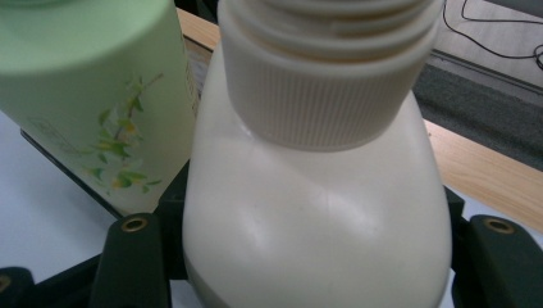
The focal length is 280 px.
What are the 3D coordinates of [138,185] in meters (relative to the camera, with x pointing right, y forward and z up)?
(-0.068, 0.143, -0.016)

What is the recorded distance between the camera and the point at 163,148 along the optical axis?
0.432ft

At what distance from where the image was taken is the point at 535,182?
0.972 ft

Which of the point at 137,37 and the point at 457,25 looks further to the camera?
the point at 457,25

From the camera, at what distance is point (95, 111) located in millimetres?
99

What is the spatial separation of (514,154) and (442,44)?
66.3 cm

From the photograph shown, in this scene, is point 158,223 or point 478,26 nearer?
point 158,223

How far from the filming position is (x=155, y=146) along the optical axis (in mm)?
128

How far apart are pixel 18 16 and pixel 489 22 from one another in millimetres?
2059

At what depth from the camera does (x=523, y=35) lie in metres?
1.470

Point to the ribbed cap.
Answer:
[333, 96]

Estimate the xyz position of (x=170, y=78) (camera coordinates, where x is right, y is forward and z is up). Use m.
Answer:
(-0.041, 0.115, 0.031)

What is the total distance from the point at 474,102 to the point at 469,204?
120.6 cm

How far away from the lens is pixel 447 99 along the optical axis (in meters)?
1.208

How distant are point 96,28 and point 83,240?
8.40 inches

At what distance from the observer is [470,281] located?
69 millimetres

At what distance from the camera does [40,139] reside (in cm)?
11.1
